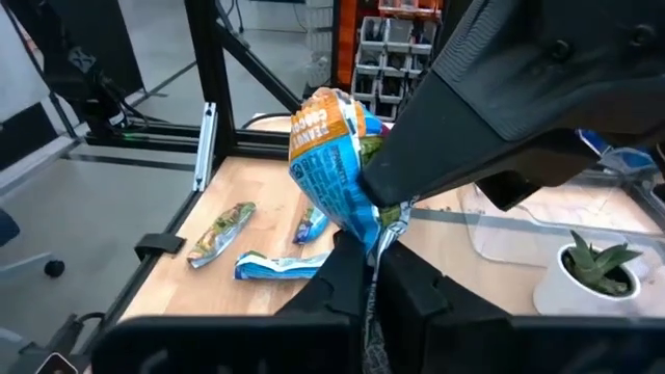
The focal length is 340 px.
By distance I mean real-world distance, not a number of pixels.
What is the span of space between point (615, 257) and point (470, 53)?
1.236 feet

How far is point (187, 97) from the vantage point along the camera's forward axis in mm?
2891

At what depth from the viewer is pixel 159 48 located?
3.679m

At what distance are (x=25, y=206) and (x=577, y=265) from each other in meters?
2.362

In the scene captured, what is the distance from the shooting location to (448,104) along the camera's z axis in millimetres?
91

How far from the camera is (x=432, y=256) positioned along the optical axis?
0.456 metres

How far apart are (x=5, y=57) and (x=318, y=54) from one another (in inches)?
75.33

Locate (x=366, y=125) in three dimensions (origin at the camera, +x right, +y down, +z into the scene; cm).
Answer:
(1.0, -1.9, 10.0)

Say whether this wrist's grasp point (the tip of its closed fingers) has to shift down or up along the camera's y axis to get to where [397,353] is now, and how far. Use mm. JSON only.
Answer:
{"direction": "down", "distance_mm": 19}

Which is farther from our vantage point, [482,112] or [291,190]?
[291,190]

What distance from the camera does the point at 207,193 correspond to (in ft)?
1.804

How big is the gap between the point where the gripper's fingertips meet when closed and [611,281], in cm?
36.6

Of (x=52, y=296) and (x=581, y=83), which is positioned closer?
(x=581, y=83)

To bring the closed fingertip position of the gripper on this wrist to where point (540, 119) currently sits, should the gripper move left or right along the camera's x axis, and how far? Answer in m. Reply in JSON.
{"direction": "right", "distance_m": 0.043}

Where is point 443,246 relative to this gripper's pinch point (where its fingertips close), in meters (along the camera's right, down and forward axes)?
(0.143, 0.061, 0.362)

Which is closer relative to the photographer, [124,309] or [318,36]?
[124,309]

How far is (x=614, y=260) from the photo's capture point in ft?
1.134

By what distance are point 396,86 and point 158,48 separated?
9.517 feet

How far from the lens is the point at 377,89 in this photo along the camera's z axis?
7.122 ft

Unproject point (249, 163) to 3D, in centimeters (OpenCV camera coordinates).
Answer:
(-15.5, -4.8, 62.1)

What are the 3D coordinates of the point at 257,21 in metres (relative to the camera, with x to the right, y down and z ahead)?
(-1.046, -2.299, 4.564)

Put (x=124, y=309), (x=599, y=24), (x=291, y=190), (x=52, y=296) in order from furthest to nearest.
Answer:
(x=52, y=296), (x=291, y=190), (x=124, y=309), (x=599, y=24)

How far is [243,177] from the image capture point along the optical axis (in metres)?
0.588

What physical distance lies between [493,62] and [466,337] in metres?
0.077

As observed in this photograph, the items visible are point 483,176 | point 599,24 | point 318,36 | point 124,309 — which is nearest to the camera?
point 599,24

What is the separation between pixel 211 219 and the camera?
501 mm

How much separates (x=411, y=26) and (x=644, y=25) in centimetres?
212.4
